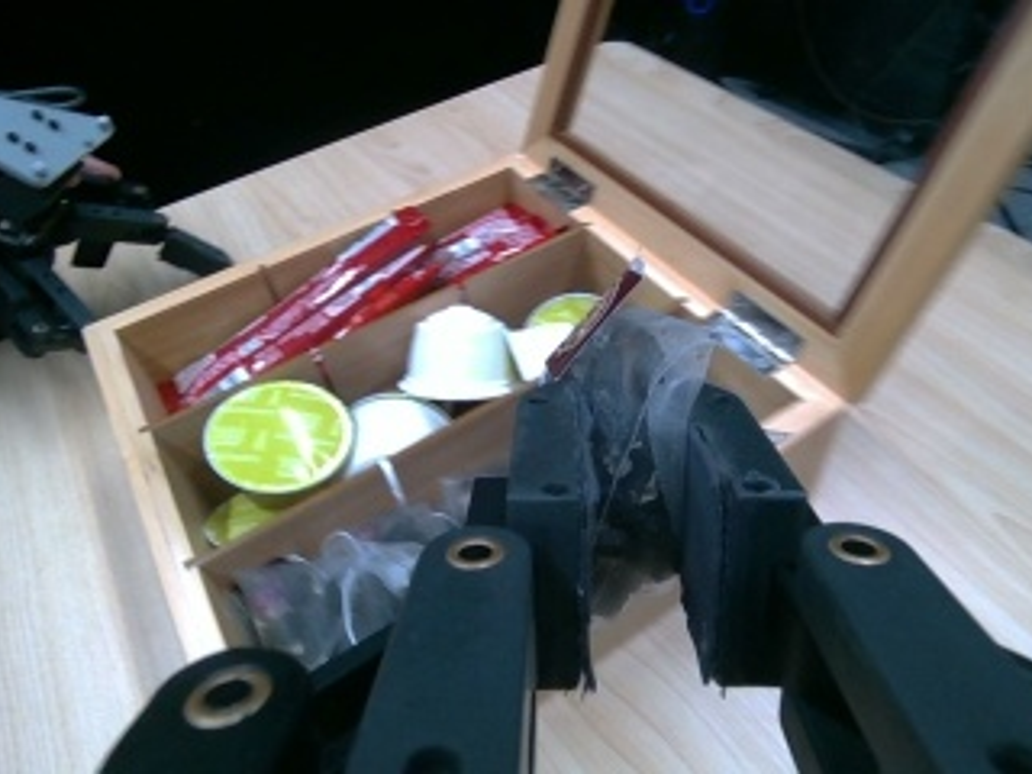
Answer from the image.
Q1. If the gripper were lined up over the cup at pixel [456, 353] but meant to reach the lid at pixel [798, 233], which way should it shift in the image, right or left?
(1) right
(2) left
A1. (1)

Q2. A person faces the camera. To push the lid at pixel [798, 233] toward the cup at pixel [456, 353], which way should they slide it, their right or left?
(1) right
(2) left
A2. (1)

